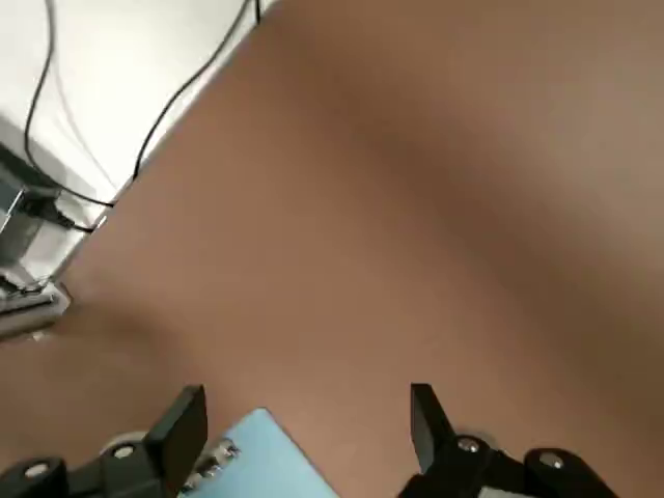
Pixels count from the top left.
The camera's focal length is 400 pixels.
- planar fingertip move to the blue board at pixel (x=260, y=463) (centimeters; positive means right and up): -8.1, -24.1
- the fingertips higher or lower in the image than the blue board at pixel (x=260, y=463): higher
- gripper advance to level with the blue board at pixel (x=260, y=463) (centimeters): 30.5
